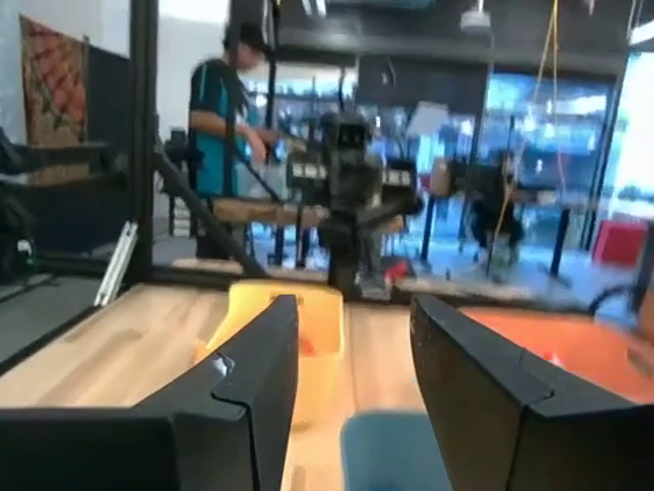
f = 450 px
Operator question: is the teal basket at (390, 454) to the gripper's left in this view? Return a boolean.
false
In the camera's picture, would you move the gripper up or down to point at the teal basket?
down
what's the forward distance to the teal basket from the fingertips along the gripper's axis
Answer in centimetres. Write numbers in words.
fifteen centimetres
